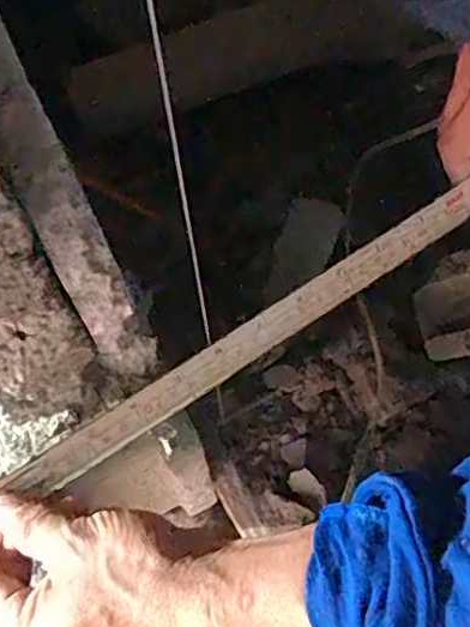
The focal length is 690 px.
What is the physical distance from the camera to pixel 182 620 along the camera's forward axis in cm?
27.2

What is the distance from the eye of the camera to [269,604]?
264mm

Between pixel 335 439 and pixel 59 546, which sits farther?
pixel 335 439

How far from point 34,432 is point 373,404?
344mm

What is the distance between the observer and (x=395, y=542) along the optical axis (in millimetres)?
253

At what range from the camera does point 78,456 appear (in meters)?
0.347

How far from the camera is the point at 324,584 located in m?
0.258

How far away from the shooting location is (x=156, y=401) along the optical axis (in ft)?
1.156

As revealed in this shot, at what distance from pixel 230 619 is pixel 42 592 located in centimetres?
8.7

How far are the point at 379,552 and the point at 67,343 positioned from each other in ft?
0.517

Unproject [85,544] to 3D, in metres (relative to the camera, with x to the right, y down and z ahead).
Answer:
(-0.063, 0.098, 0.292)

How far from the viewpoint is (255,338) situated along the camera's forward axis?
1.178 ft

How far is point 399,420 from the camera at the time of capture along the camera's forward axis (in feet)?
2.014

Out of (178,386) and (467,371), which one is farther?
(467,371)

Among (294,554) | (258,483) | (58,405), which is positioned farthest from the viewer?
(258,483)

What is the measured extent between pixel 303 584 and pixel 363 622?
0.027m

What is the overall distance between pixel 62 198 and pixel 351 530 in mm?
166

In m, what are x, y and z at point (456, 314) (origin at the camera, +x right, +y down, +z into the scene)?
(0.203, 0.001, 0.621)

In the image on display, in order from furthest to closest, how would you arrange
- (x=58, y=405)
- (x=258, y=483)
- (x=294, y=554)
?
(x=258, y=483) → (x=58, y=405) → (x=294, y=554)

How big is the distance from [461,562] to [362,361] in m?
0.378

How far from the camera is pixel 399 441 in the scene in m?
0.606

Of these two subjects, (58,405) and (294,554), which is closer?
(294,554)

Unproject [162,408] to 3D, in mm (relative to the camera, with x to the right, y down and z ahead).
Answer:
(-37, 49, 353)
